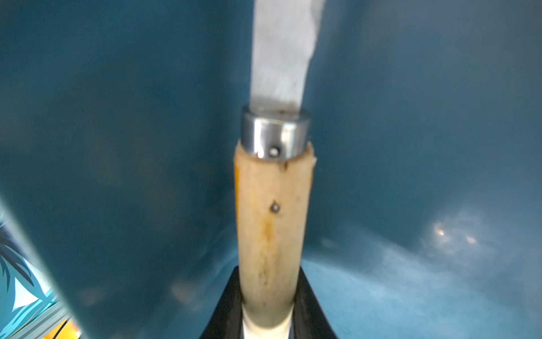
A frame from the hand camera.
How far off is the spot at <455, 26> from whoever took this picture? 4.6 centimetres
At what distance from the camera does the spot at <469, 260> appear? 6.4 centimetres
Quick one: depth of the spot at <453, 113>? 5.3 centimetres
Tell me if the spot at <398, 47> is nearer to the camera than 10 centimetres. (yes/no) yes
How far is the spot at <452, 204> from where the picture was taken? 6.2 centimetres
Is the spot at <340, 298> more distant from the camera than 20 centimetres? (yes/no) no
